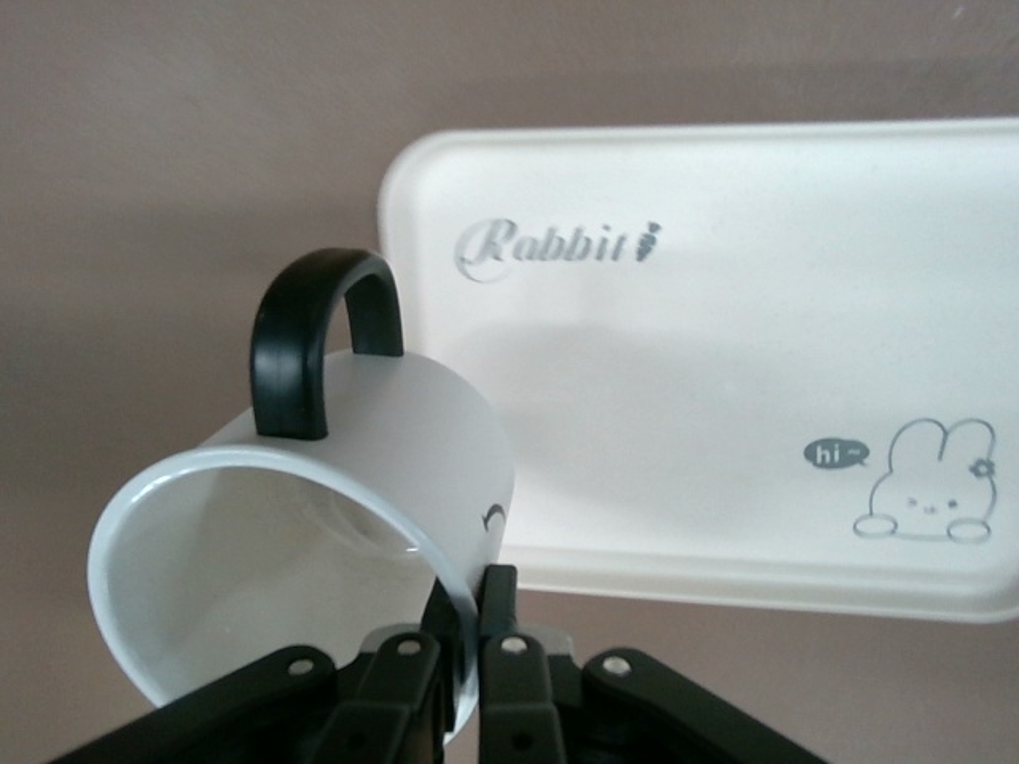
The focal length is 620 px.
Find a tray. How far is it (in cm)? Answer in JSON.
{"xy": [737, 338], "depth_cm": 26.8}
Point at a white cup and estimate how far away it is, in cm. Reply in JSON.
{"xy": [281, 534], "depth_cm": 19.9}
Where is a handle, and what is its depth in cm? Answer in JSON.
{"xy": [295, 311], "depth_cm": 13.2}
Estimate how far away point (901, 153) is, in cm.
23.4
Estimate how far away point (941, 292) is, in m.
0.25
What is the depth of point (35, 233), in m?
0.30
